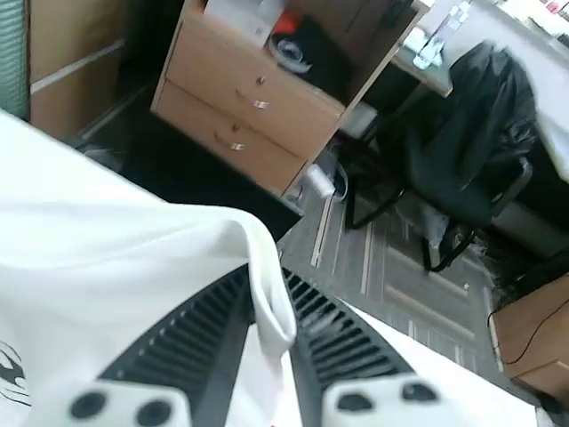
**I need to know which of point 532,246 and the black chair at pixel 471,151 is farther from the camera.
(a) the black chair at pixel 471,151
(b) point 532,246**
b

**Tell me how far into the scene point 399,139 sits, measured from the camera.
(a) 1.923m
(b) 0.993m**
a

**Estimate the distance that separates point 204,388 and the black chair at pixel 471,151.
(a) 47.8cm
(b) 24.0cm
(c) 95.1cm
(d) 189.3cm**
d

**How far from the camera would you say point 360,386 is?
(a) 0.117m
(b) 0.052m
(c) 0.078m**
c

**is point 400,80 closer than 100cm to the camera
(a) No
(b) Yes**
a

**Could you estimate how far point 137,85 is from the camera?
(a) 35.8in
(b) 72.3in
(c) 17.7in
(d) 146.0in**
b

